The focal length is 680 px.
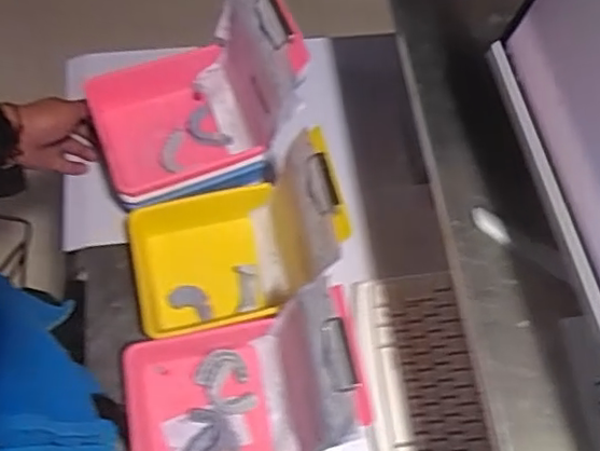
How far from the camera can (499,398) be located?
53.0cm

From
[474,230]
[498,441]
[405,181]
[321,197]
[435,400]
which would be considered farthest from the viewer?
[405,181]

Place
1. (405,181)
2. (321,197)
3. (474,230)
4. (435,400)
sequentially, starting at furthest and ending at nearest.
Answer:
1. (405,181)
2. (435,400)
3. (321,197)
4. (474,230)

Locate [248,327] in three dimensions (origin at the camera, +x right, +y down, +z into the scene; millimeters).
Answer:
(-55, 108, 725)

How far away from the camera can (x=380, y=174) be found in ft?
2.86

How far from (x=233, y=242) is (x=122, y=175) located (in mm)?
153

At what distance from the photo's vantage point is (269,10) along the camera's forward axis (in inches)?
26.63

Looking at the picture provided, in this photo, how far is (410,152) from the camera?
32.90 inches

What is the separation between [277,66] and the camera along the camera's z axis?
2.252 ft

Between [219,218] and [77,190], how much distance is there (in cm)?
17.9

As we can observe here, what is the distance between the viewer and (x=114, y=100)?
0.80 m

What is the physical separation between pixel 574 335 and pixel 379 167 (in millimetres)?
379

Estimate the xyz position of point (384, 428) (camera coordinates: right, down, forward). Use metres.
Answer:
(0.089, 0.214, 0.717)

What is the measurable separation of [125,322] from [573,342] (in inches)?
18.57

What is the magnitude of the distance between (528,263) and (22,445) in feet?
1.33

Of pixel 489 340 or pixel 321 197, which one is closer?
pixel 489 340

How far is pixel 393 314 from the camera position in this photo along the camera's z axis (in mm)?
767

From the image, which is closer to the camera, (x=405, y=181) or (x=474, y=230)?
(x=474, y=230)

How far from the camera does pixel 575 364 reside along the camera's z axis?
55.1 centimetres

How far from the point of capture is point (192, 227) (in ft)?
2.68

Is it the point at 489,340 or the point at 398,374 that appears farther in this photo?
the point at 398,374

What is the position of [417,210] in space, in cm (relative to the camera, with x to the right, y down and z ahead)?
(15.0, -1.9, 86.1)

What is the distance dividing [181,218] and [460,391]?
0.38m
